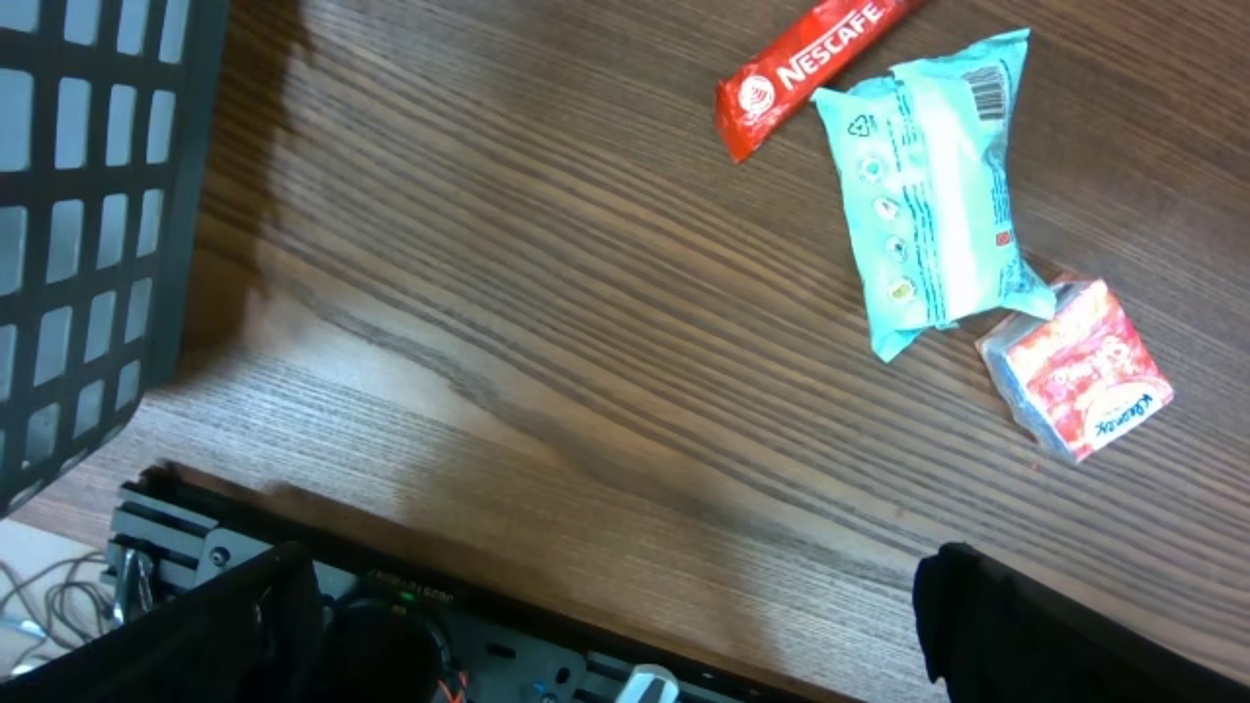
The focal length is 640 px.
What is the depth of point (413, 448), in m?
0.324
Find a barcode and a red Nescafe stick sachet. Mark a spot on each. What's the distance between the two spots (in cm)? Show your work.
Barcode: pixel (987, 81), depth ≈ 24.4 cm
Red Nescafe stick sachet: pixel (762, 96), depth ≈ 26.6 cm
Difference across the image ≈ 8.3 cm
Depth difference = 26.6 - 24.4 = 2.2 cm
Total distance = √(difference across the image² + depth difference²) = √(8.3² + 2.2²) = 8.6 cm
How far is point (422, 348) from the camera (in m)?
0.309
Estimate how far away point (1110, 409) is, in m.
0.289
